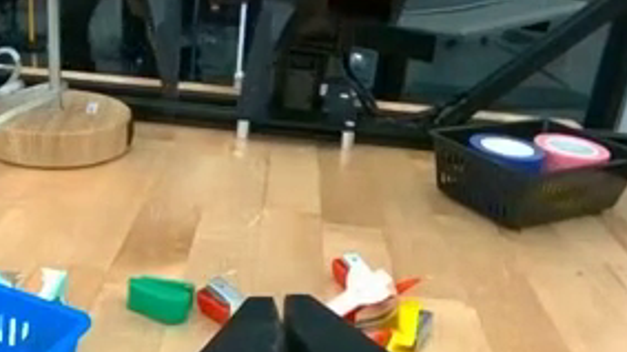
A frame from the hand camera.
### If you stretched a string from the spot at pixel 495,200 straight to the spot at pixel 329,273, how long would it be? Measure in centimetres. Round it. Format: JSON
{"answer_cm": 19}

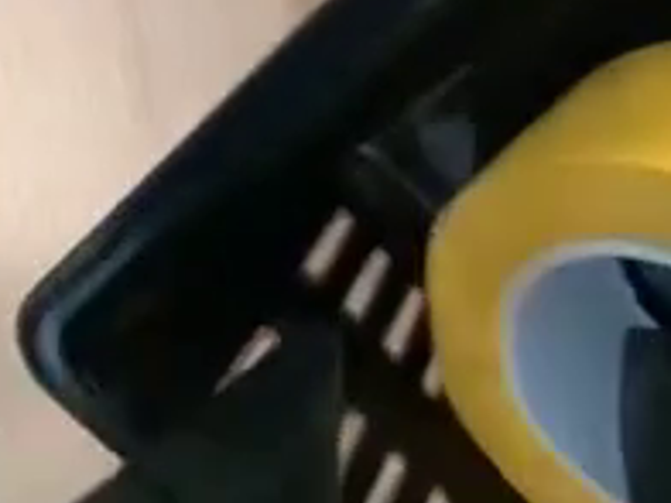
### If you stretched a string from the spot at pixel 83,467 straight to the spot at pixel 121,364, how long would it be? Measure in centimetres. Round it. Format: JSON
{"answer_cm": 9}

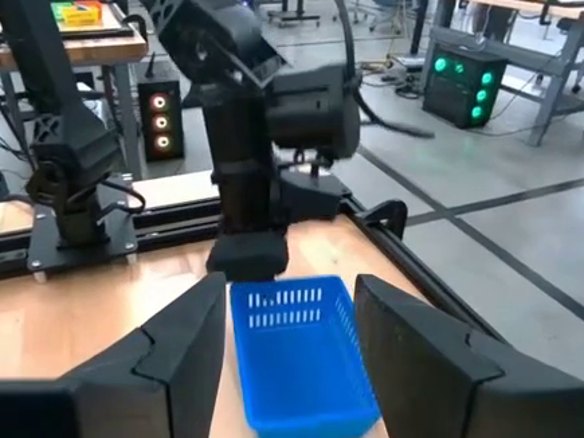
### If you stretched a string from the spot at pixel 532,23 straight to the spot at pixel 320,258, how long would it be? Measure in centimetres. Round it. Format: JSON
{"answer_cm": 382}

